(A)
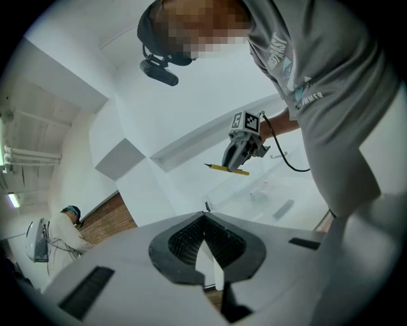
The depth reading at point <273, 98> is 649 mm.
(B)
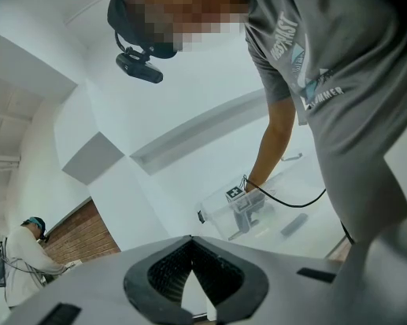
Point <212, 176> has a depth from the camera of 700 mm.
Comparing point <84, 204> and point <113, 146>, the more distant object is point <84, 204>.
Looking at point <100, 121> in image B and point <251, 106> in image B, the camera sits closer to point <100, 121> in image B.
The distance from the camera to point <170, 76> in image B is 575 mm.
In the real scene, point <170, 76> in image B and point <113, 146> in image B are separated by 487 mm, point to point.
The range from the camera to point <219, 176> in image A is 700 mm.
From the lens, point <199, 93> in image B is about 590 mm away.
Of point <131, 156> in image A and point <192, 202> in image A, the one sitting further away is point <192, 202> in image A.
